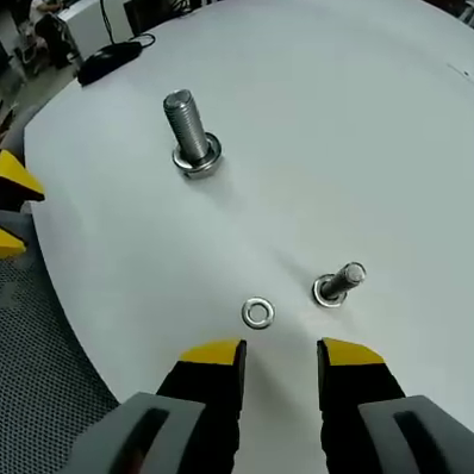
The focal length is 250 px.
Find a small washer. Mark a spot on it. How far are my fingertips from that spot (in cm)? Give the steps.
Where the fingertips would meet: at (290, 333), depth ≈ 12.8 cm
Small washer: at (256, 303), depth ≈ 14.8 cm
Ahead = object depth − fingertip depth = 14.8 − 12.8 = 2.0 cm
Right of the fingertips ≈ -1.9 cm
Down from the fingertips ≈ -1.2 cm
Straight-line distance = √(ahead² + right² + down²) = √(2.0² + (-1.9)² + (-1.2)²) = 3.0 cm
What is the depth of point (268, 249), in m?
0.161
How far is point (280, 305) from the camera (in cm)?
14.8
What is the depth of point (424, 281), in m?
0.149
